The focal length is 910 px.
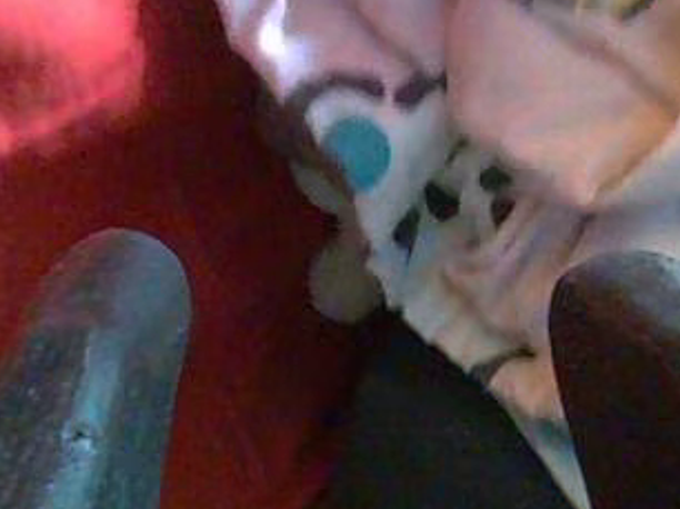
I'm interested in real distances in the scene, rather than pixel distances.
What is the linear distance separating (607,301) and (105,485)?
54 millimetres

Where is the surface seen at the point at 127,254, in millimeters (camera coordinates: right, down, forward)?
(-23, 0, 93)

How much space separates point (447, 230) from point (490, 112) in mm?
54

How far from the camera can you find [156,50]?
30.2 centimetres

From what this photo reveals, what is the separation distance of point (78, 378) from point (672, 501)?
0.050m

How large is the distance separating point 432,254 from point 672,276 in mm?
246

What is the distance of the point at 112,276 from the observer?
87 millimetres

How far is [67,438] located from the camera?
2.47 inches

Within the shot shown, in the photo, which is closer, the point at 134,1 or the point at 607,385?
the point at 607,385

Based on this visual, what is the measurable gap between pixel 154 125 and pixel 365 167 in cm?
7.7

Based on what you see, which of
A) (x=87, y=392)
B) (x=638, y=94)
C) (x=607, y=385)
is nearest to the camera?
(x=87, y=392)

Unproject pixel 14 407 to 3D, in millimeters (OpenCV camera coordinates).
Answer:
(-24, 11, 65)

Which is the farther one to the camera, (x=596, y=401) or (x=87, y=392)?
(x=596, y=401)

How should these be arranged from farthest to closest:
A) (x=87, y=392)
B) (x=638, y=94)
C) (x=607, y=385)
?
1. (x=638, y=94)
2. (x=607, y=385)
3. (x=87, y=392)

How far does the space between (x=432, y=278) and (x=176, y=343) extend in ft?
0.837

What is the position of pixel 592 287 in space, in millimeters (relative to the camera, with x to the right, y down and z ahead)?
(27, 4, 95)

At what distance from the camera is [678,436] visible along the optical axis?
0.075m

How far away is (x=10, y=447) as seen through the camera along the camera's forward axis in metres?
0.062

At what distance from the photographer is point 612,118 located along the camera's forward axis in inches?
10.66

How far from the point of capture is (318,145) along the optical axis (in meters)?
0.320

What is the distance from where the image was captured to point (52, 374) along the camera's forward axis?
0.068m

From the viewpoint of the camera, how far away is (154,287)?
89mm

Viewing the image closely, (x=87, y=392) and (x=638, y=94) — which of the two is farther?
(x=638, y=94)
